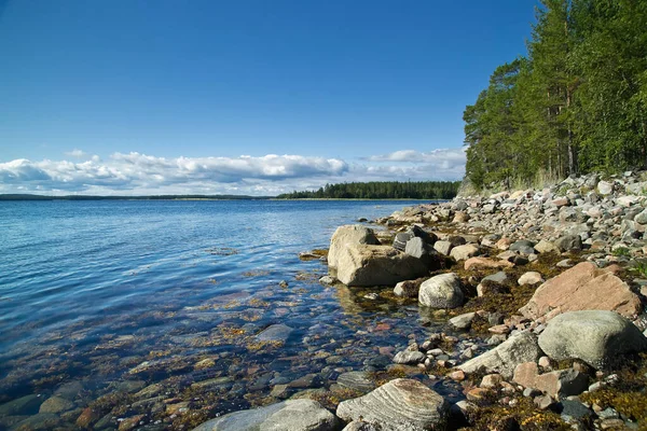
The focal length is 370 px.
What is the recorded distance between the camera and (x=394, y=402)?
15.0 ft

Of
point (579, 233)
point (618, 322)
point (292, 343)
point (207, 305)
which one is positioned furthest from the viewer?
point (579, 233)

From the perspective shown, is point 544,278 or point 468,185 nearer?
point 544,278

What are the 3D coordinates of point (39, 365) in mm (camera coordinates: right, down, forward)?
(-5368, 2842, 6934)

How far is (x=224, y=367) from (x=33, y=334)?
18.3 feet

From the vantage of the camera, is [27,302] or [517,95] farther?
[517,95]

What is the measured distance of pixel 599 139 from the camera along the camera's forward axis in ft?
82.2

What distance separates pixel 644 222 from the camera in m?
12.7

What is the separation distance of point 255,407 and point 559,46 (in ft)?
120

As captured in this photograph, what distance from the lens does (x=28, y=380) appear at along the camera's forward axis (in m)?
6.36

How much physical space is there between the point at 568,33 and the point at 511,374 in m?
35.7

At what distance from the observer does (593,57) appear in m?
23.8

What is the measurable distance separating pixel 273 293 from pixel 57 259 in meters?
14.2

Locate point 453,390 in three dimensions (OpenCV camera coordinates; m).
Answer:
(1.87, 2.52, 5.27)

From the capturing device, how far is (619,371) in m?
4.91

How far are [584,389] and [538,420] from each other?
38.7 inches

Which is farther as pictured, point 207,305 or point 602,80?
point 602,80

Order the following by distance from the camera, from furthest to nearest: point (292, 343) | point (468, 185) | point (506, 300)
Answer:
point (468, 185), point (506, 300), point (292, 343)

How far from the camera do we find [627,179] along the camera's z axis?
21.7 m

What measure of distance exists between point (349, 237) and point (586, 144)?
21818 millimetres

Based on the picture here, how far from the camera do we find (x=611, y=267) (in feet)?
29.5

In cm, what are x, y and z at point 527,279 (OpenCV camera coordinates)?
(551, 173, 989)

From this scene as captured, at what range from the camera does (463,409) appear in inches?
182
